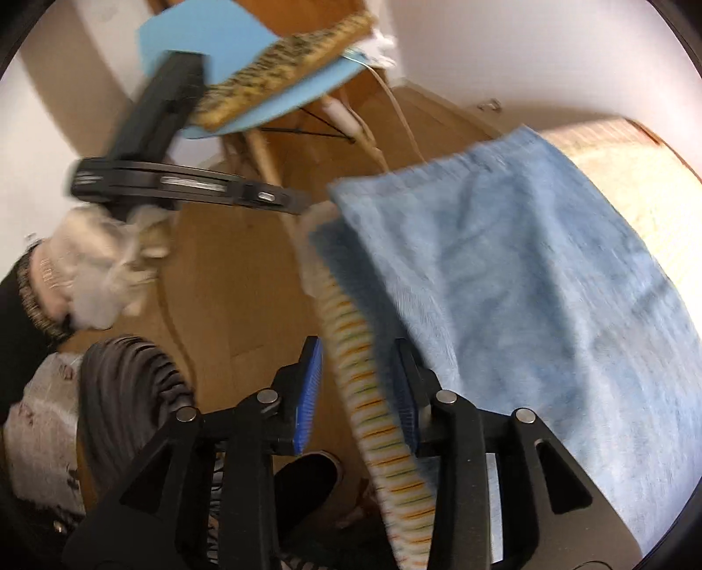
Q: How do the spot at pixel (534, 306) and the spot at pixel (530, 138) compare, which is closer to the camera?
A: The spot at pixel (534, 306)
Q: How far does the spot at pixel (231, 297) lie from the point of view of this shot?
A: About 84.1 centimetres
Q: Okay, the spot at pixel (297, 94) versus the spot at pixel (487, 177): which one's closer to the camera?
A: The spot at pixel (487, 177)
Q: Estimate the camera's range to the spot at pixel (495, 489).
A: About 8.0 centimetres
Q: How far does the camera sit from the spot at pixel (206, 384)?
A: About 72.5 centimetres
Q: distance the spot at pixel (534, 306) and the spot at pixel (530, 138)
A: About 20.9 centimetres
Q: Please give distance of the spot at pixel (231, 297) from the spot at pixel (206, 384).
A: About 30.1 centimetres
